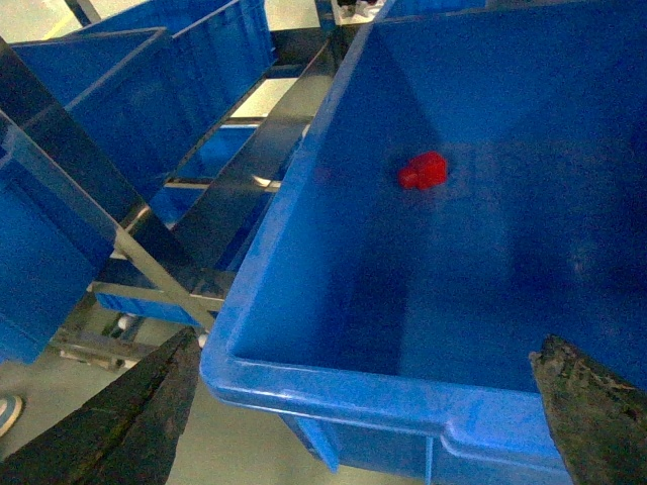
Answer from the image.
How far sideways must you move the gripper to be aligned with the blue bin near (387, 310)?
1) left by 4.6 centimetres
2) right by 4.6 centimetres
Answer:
2) right by 4.6 centimetres
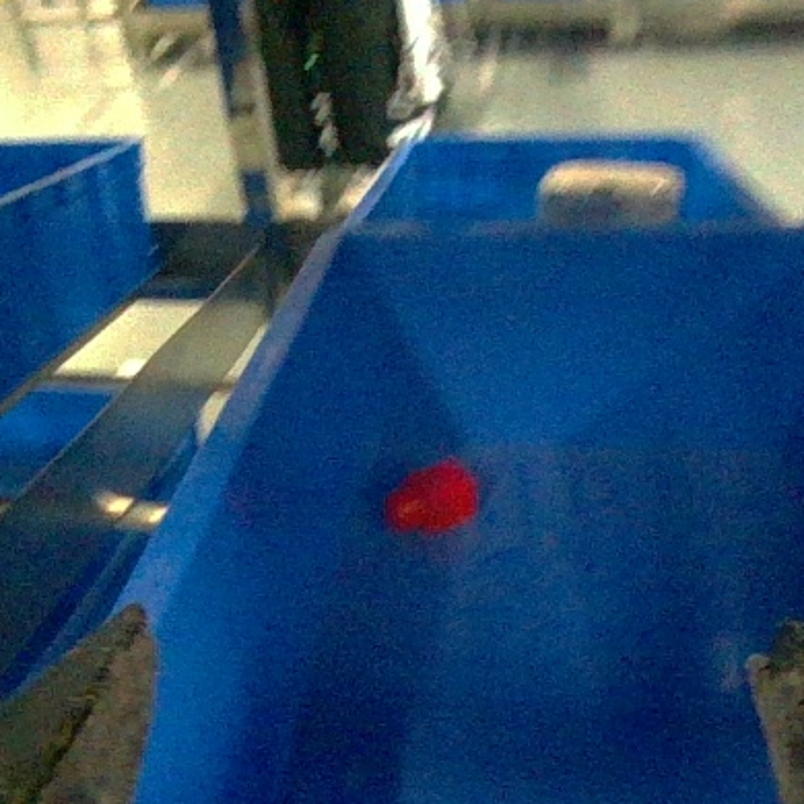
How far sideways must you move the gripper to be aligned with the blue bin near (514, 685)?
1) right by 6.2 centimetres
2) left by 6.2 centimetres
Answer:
1) right by 6.2 centimetres
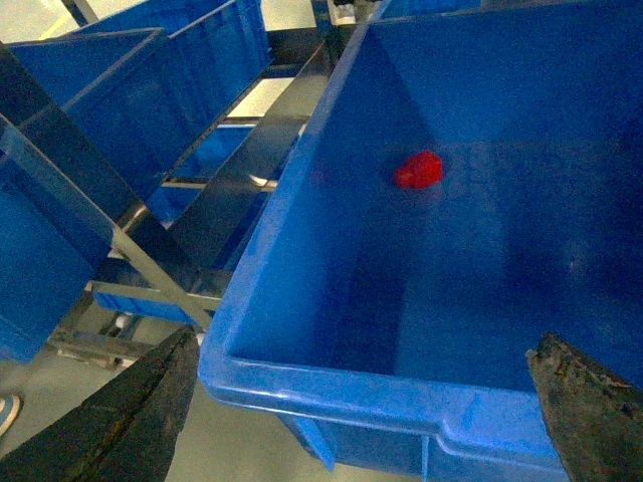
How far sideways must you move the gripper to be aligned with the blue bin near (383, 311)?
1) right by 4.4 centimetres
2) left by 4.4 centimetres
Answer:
1) right by 4.4 centimetres
